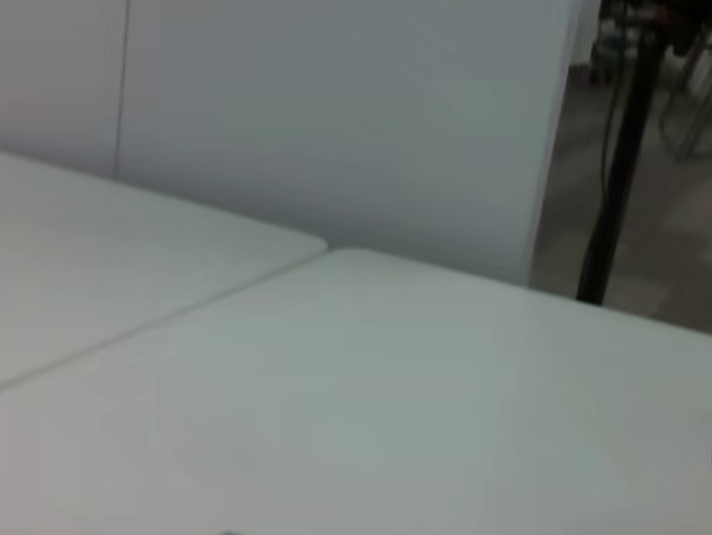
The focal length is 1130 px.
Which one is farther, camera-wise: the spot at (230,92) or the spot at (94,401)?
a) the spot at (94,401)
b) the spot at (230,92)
b
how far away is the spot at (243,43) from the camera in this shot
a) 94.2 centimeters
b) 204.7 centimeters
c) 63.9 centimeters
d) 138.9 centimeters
a
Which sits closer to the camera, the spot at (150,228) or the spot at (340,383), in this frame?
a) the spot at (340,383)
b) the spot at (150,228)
a
